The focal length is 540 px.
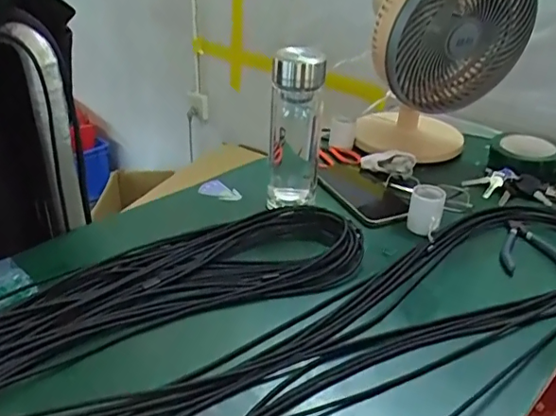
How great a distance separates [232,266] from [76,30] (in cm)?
200.9

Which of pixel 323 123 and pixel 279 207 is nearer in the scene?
pixel 279 207

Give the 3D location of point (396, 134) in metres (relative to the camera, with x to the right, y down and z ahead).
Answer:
(0.199, -0.123, 0.907)

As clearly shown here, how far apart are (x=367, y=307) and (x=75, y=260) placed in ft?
1.080

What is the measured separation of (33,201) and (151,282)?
17.9cm

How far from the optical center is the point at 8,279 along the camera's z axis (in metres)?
0.570

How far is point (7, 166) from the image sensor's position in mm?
591

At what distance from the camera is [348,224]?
649 millimetres

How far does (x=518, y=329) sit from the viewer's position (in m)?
0.524

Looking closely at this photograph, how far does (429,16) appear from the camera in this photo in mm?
693

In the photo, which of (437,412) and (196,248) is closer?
(437,412)

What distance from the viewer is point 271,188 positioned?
27.76 inches

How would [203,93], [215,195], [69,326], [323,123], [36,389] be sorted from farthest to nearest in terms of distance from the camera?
[203,93]
[323,123]
[215,195]
[69,326]
[36,389]

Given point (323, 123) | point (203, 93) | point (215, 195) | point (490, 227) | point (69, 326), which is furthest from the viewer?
point (203, 93)

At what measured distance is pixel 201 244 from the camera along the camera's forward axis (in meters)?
0.628

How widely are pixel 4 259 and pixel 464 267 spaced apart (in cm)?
52.2

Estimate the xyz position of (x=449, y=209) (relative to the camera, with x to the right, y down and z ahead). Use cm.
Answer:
(23.1, 0.2, 72.8)

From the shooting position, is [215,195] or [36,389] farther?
[215,195]

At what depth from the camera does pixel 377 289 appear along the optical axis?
58.2 cm

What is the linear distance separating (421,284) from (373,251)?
69 millimetres

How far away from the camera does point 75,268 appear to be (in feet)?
1.971

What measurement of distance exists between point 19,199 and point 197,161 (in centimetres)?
132.3

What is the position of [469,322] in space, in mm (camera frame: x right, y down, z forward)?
(188, 113, 530)
